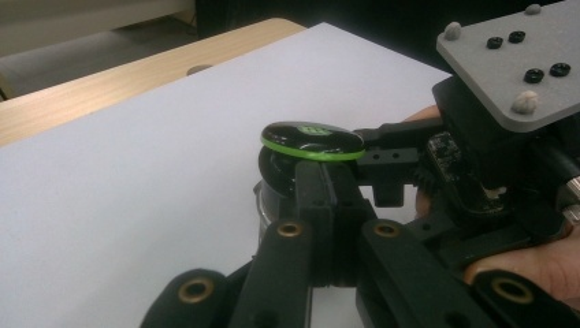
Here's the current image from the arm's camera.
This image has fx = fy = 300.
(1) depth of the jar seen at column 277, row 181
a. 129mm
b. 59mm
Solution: a
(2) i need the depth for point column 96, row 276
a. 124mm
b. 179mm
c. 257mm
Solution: b
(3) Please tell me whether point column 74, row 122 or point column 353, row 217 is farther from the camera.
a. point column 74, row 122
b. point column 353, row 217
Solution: a
